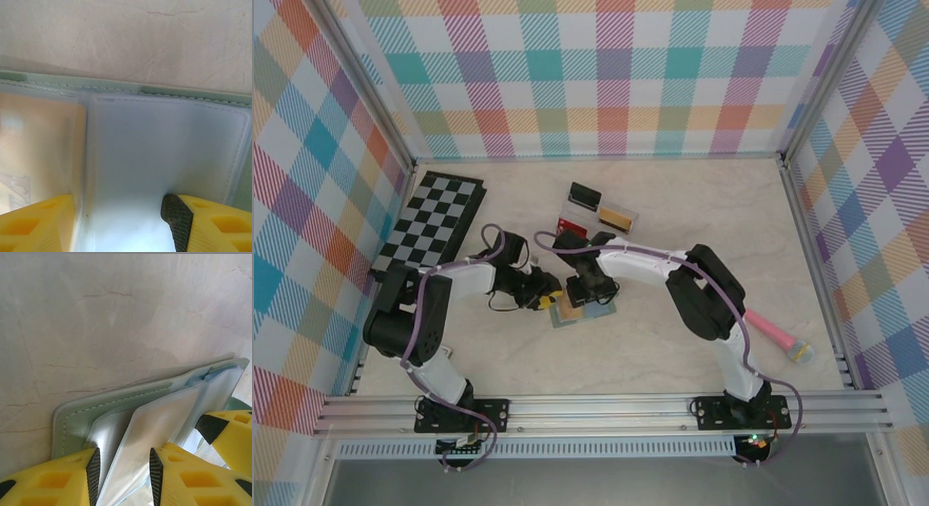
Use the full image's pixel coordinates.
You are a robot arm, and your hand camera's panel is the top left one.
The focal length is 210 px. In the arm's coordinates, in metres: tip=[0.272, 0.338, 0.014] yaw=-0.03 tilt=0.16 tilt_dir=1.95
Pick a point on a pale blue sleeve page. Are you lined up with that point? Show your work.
Pale blue sleeve page: at (165, 147)
Going straight down, the gripper lands at: (124, 204)
Offset right in the picture ≈ 0.016 m
Offset up in the picture ≈ 0.029 m
Picture right, in the arm's axes = (cos(yaw), sin(yaw)) = (cos(-0.03), sin(-0.03)) = (1.000, -0.030)
Picture up, in the arm's axes = (-sin(yaw), cos(yaw)) = (0.030, 1.000)
Move = offset right * picture right + offset up * picture up = 0.016 * (1.000, -0.030) + 0.029 * (0.030, 1.000) = (0.017, 0.029) m
Goal = tip + move = (0.272, 0.338) + (0.017, 0.029) = (0.289, 0.367) m
Distance to move = sqrt(0.017^2 + 0.029^2) = 0.034 m
Lined up (within 0.02 m)? 0.034 >= 0.02, so no
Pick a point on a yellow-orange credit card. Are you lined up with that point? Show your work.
Yellow-orange credit card: at (13, 152)
Going straight down, the gripper lands at: (124, 204)
Offset right in the picture ≈ -0.048 m
Offset up in the picture ≈ 0.026 m
Picture right, in the arm's axes = (cos(yaw), sin(yaw)) = (cos(-0.03), sin(-0.03)) = (1.000, -0.030)
Picture up, in the arm's axes = (-sin(yaw), cos(yaw)) = (0.030, 1.000)
Move = offset right * picture right + offset up * picture up = -0.048 * (1.000, -0.030) + 0.026 * (0.030, 1.000) = (-0.047, 0.027) m
Goal = tip + move = (0.272, 0.338) + (-0.047, 0.027) = (0.225, 0.365) m
Distance to move = sqrt((-0.047)^2 + 0.027^2) = 0.054 m
Lined up (within 0.02 m)? 0.054 >= 0.02, so no
